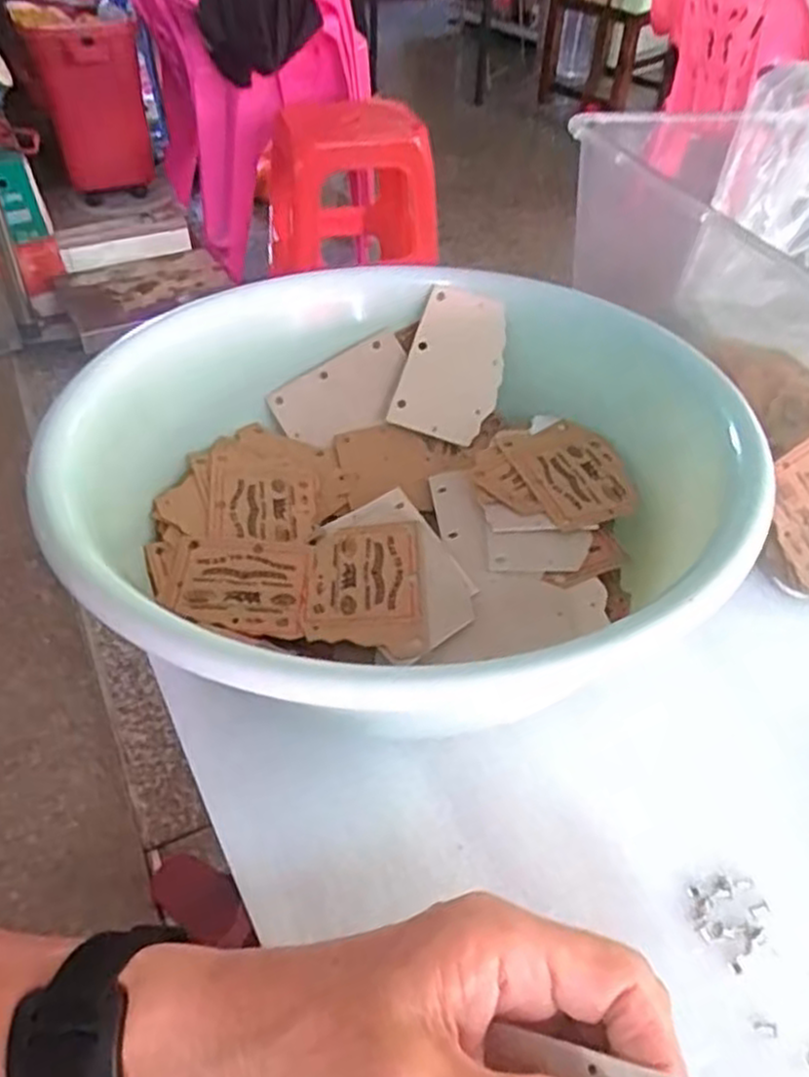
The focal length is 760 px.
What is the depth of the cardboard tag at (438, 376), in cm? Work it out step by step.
Edges: (479, 295), (431, 437)
Real size ≈ 8.6 cm
Size in pixels = √((479 - 431)² + (437 - 295)²) = 150 px
Distance = focal length · real size / size in pixels = 760 · 8.6 / 150 = 43.6 cm
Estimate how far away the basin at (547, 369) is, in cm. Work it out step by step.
Edges: (27, 499), (772, 499)
Real size ≈ 34.7 cm
Size in pixels = 772 - 27 = 745 px
Distance = focal length · real size / size in pixels = 760 · 34.7 / 745 = 35.4 cm
